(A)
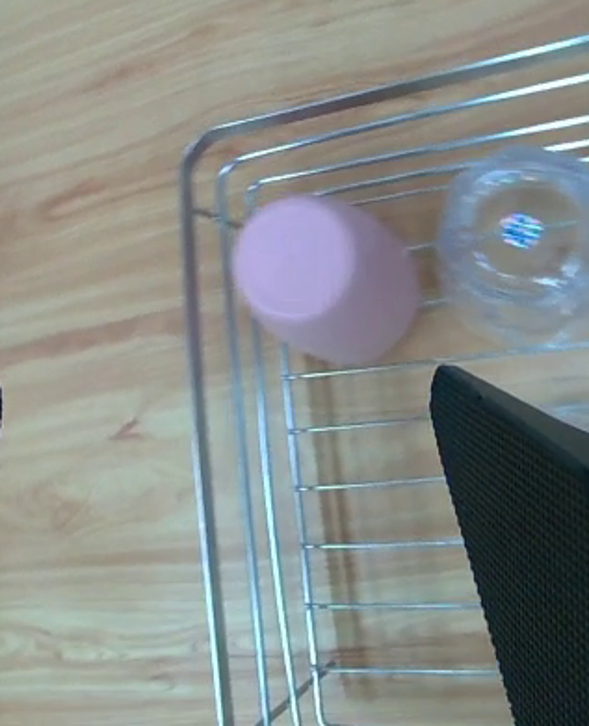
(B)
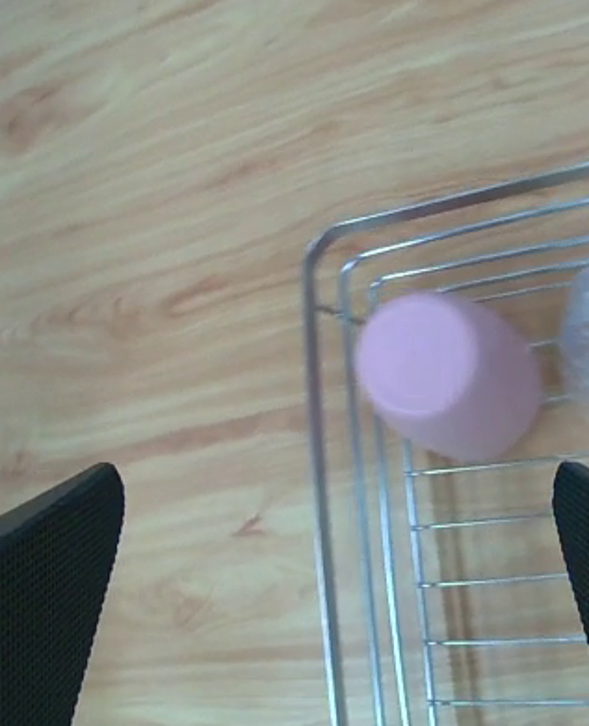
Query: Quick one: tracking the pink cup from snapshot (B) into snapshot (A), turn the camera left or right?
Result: Left.
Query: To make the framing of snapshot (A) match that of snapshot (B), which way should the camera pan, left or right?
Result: Left.
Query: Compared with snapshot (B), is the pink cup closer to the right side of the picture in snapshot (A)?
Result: No.
